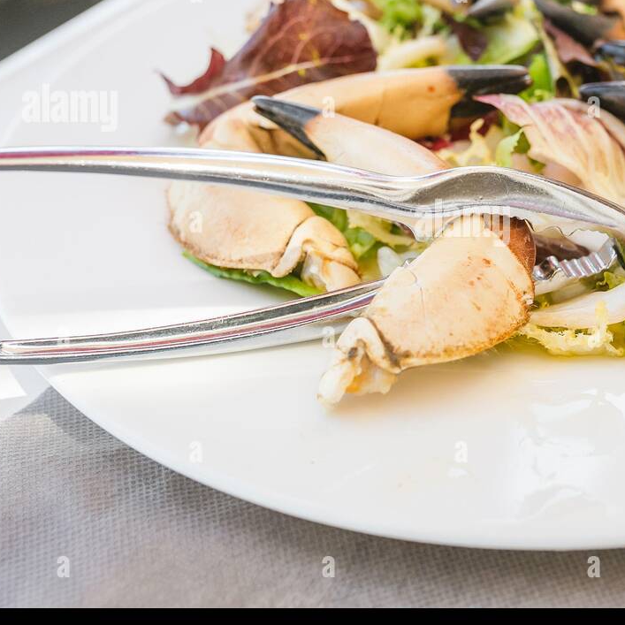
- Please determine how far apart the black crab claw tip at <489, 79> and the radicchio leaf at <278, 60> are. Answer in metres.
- About 0.068 metres.
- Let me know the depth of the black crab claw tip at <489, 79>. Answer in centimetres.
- Roughly 42.6 centimetres.
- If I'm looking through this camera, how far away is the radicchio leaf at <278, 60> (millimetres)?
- Around 451 millimetres.
